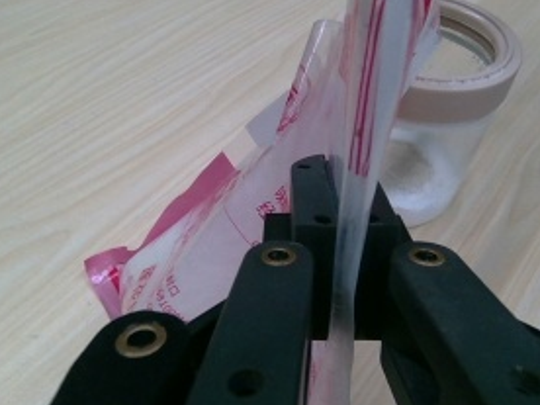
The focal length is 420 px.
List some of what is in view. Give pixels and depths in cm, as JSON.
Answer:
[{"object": "pouch", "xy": [374, 104], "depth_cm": 7.5}]

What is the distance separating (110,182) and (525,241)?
0.757 feet

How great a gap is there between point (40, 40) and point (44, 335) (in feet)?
0.82

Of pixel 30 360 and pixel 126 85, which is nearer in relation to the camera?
pixel 30 360

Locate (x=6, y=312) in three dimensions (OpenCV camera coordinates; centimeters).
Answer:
(-11.8, 4.9, 19.8)

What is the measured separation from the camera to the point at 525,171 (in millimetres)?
251

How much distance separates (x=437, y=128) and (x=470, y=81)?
22 millimetres

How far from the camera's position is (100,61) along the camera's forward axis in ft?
1.05

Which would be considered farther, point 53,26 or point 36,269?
point 53,26

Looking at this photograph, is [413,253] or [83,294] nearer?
[413,253]

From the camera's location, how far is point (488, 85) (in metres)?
0.15

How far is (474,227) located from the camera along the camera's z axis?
0.23m

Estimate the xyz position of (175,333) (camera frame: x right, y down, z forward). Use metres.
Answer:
(-0.013, 0.019, 0.062)

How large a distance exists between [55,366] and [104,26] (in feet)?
0.90

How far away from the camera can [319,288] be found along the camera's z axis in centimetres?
8.7

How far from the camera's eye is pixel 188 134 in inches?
10.64

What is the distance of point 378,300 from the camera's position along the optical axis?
84mm

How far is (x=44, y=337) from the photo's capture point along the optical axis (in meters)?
0.19
